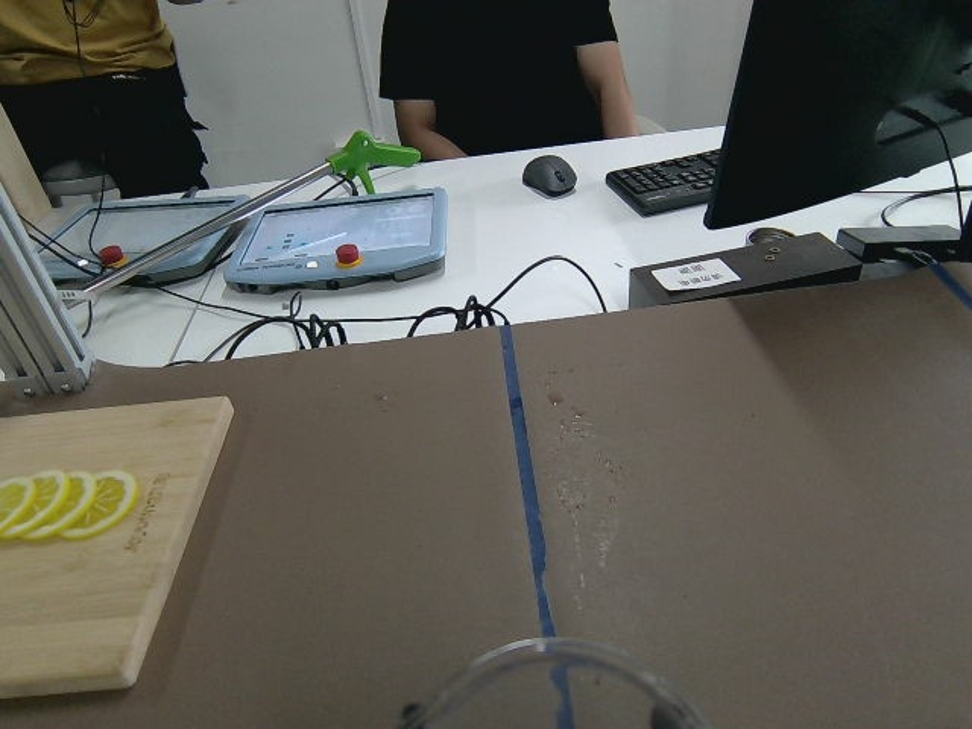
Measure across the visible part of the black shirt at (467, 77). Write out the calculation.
True size ≈ 42.3 cm
Opposite edges: (381, 77), (580, 77)
Size in the image = 580 − 381 = 199 px
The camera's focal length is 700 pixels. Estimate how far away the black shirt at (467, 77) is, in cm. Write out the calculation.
Depth = focal length × true size / size in the image = 700 × 42.3 / 199 = 148.8 cm
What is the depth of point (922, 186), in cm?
100.8
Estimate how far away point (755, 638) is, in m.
0.39
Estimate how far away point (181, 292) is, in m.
0.96
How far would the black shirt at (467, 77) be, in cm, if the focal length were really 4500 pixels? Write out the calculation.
Depth = focal length × true size / size in the image = 4500 × 42.3 / 199 = 956.5 cm
